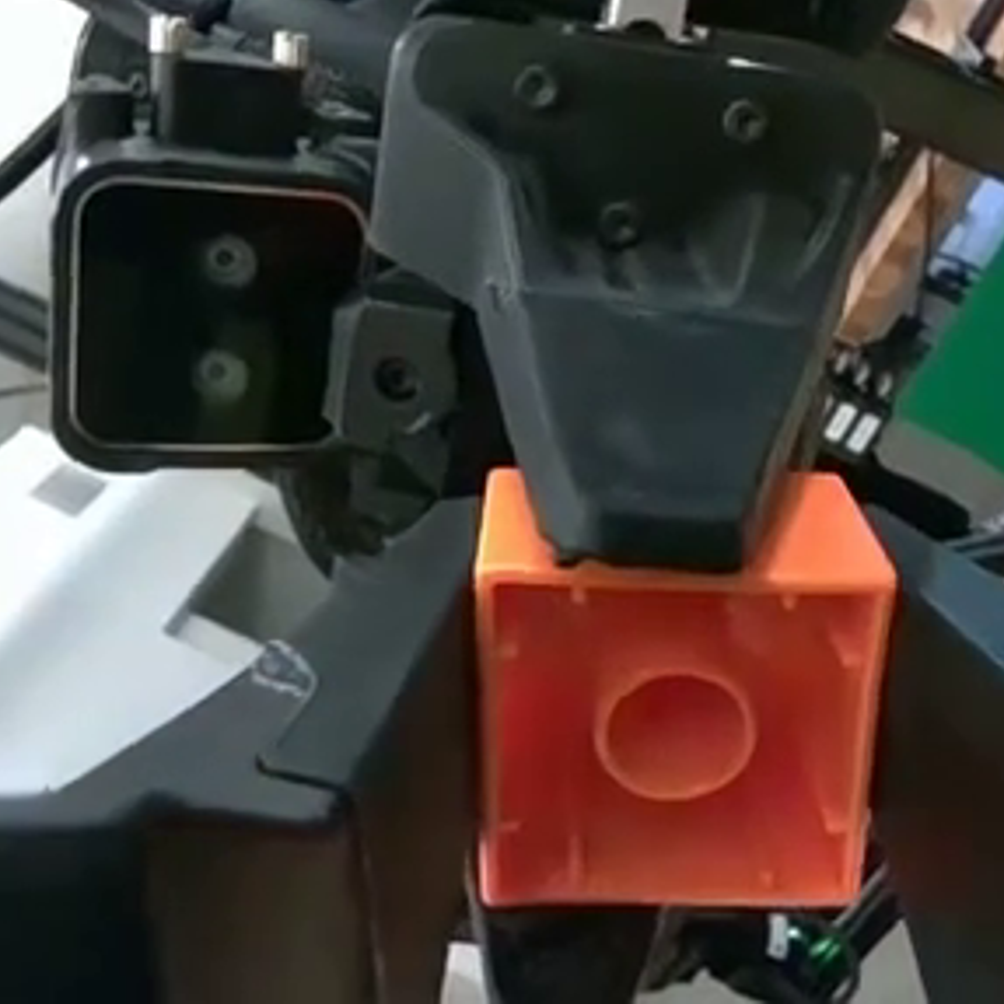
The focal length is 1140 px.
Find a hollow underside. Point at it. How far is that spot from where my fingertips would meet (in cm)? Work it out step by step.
Where the fingertips would meet: pixel (685, 559), depth ≈ 10.9 cm
Hollow underside: pixel (683, 743), depth ≈ 8.9 cm
Ahead = object depth - fingertip depth = 8.9 - 10.9 = -2.0 cm
Right of the fingertips ≈ -0.2 cm
Down from the fingertips ≈ 1.1 cm
Straight-line distance = √(ahead² + right² + down²) = √((-2.0)² + (-0.2)² + 1.1²) = 2.3 cm
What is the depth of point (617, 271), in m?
0.119
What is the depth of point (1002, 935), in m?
0.074
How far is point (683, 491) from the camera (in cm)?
8.7
